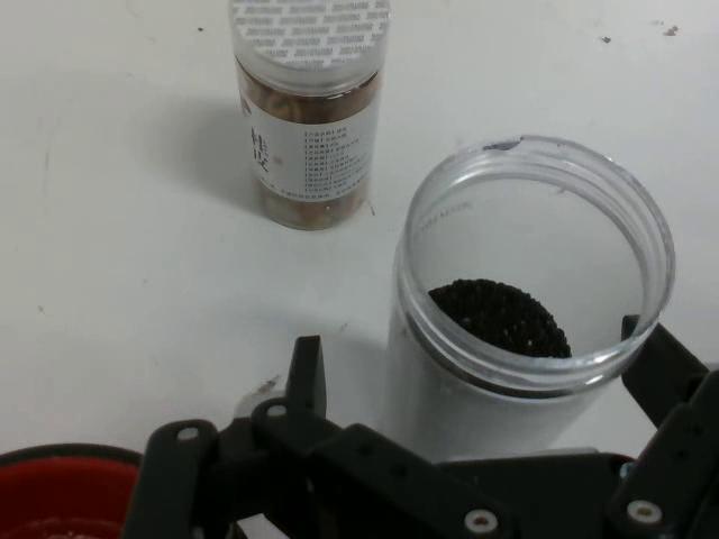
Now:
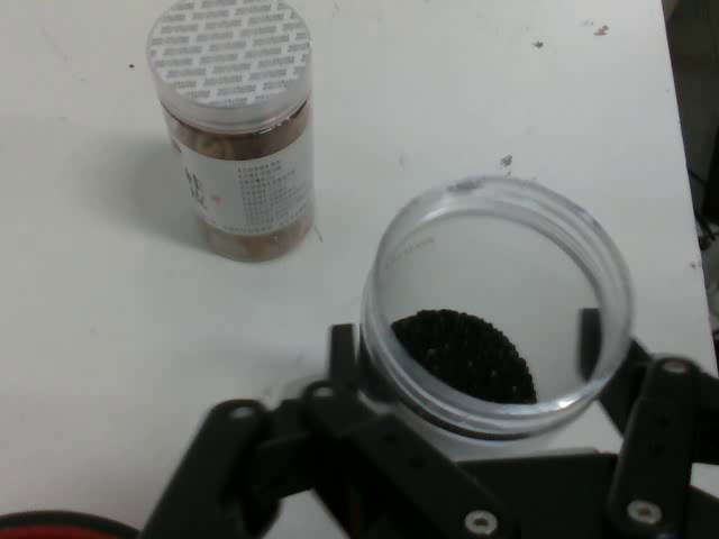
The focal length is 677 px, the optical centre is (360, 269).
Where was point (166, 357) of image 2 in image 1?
[215, 314]
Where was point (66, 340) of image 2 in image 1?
[121, 289]
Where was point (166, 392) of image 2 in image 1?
[213, 347]
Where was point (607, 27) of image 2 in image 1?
[677, 28]
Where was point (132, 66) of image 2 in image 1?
[201, 30]
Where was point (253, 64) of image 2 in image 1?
[331, 28]
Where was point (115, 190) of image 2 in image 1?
[177, 149]
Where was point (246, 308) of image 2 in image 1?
[295, 274]
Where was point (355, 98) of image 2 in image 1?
[417, 78]
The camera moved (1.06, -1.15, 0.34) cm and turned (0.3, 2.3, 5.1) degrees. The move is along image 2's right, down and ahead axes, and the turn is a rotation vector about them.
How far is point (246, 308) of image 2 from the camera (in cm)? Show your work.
In image 1: (295, 274)
Lens distortion: small
Corrected for the turn = (295, 274) rotated by (-0.3, -2.3, -5.1) degrees = (268, 285)
Shift in y = 285 - 308 = -23 px
Pixels from centre = 285 - 269 = 16 px
Depth = (focal length * move down - pixels from centre * move ahead) / shift = (677 * (-1.15) - 16 * 0.34) / (-23) = (-778.55 - 5.44) / (-23) = -783.99 / (-23) = 34.1 cm
